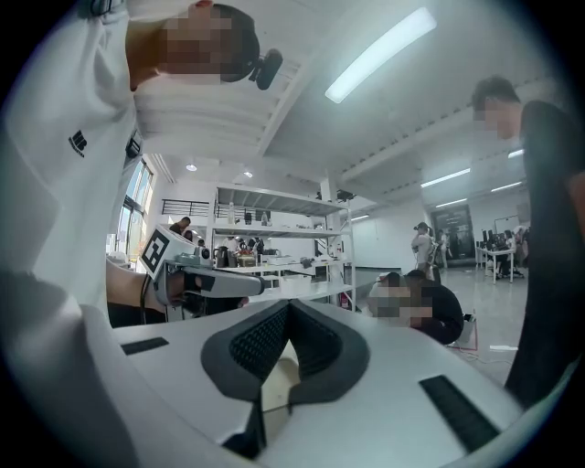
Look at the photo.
The z-distance from the camera to the point at [411, 182] is 286 cm.
The z-distance from the camera to the point at [265, 107] is 143 cm.
The z-distance from the camera to the point at [256, 135] is 190 cm.
